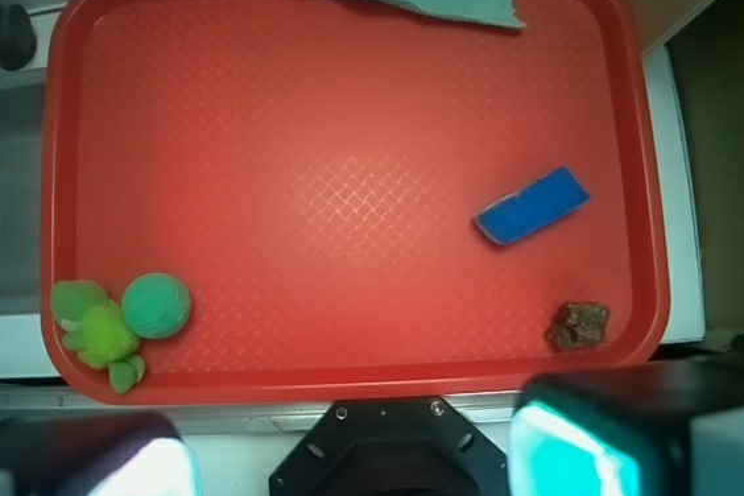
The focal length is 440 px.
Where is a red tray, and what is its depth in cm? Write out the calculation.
Pixel: (352, 379)
Endpoints: (42, 184), (657, 184)
Apparent size = 657 - 42 = 615 px
Actual size ≈ 41.4 cm
Distance from the camera = focal length · actual size / apparent size = 440 · 41.4 / 615 = 29.6 cm
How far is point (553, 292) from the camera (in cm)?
29.0
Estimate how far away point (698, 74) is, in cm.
28.9
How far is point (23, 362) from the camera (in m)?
0.299
